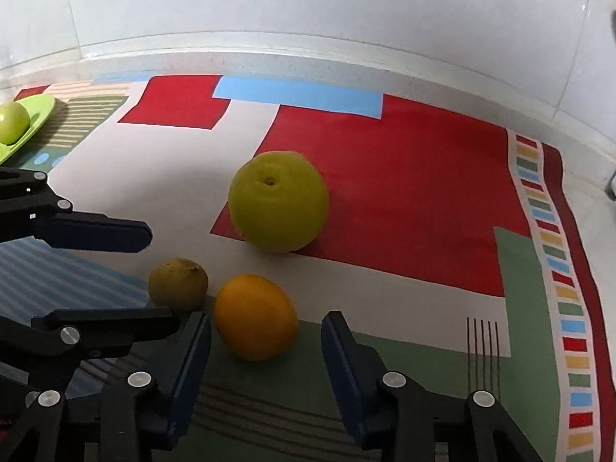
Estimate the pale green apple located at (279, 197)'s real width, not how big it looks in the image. 47 millimetres.
